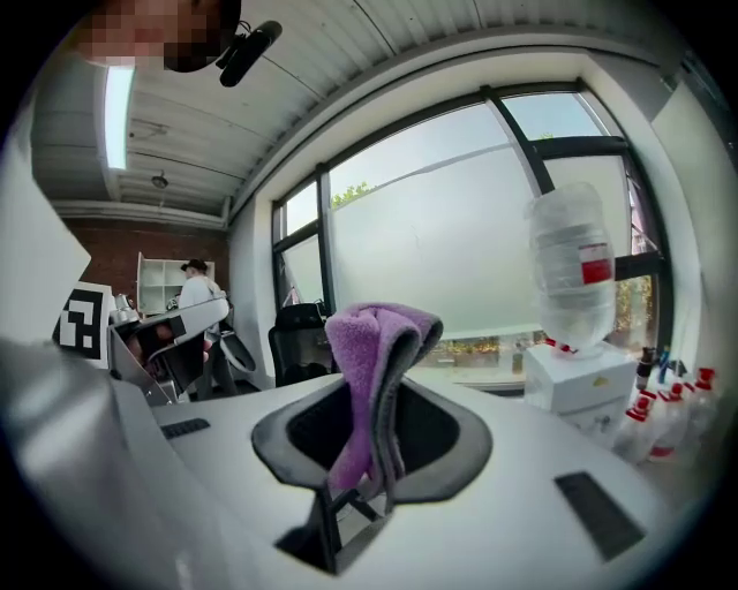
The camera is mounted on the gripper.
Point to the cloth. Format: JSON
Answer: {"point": [367, 346]}
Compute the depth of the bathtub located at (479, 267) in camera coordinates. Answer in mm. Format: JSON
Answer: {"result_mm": null}
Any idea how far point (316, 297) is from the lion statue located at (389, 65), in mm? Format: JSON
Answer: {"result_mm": null}
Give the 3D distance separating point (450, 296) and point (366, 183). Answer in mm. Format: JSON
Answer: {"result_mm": 1147}
